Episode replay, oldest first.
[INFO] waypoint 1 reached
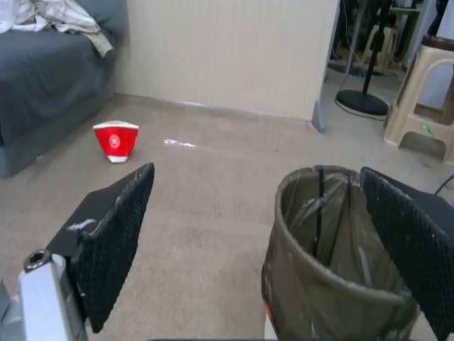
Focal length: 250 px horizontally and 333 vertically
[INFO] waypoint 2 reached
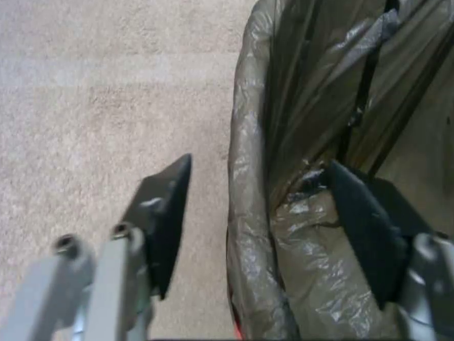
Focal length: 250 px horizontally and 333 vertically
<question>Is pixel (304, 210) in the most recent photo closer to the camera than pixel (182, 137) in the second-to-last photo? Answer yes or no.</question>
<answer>Yes.</answer>
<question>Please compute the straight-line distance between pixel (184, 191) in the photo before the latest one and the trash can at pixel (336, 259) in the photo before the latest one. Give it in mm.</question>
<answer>Approx. 494mm.</answer>
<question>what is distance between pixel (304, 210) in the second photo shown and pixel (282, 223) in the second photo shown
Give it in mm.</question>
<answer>Approx. 31mm.</answer>
